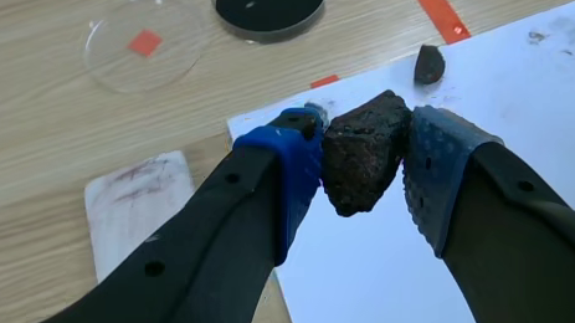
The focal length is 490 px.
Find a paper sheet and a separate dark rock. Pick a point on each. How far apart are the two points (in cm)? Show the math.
Paper sheet: pixel (573, 83), depth ≈ 32.1 cm
Separate dark rock: pixel (366, 142), depth ≈ 13.2 cm
Gap in the image plane ≈ 16.3 cm
Depth gap = 32.1 − 13.2 = 18.9 cm
Distance = √(gap in the image plane² + depth gap²) = √(16.3² + 18.9²) = 25.0 cm
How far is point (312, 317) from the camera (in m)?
0.257
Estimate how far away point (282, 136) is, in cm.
11.8
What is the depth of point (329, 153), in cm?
13.7
